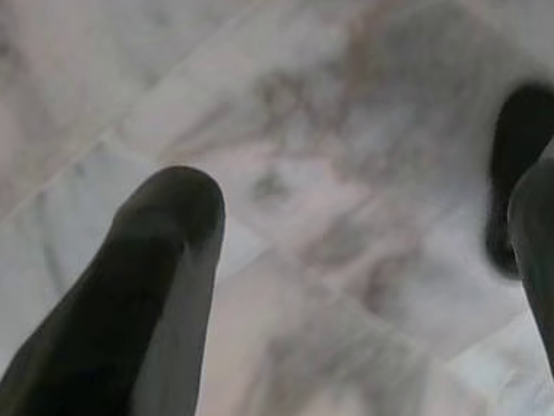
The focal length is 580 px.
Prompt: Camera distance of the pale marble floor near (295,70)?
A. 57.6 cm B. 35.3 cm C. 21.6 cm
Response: A

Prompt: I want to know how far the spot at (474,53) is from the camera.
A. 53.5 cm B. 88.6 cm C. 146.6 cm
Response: A

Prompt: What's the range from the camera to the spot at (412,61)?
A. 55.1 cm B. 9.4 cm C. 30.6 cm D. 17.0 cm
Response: A

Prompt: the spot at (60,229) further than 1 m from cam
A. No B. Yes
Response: A

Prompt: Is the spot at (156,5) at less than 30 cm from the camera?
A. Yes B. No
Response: B

